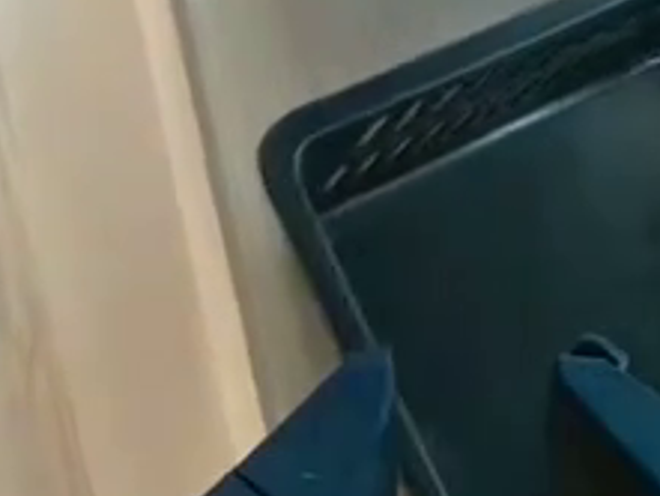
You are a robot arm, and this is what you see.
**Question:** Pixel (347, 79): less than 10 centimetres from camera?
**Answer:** No

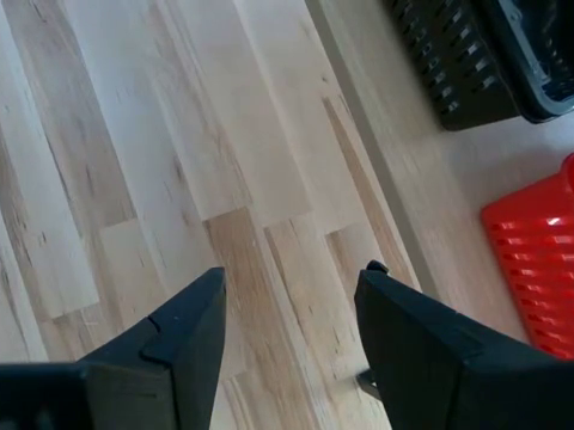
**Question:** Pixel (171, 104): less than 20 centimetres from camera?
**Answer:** No

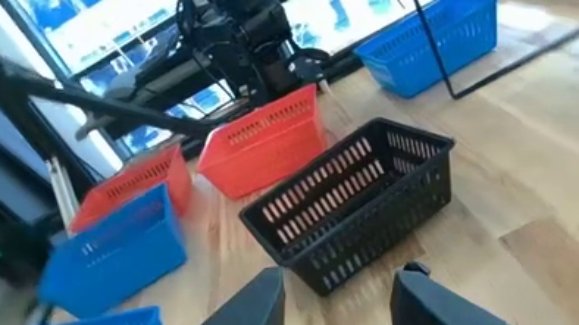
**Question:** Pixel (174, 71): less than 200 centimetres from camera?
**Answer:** Yes

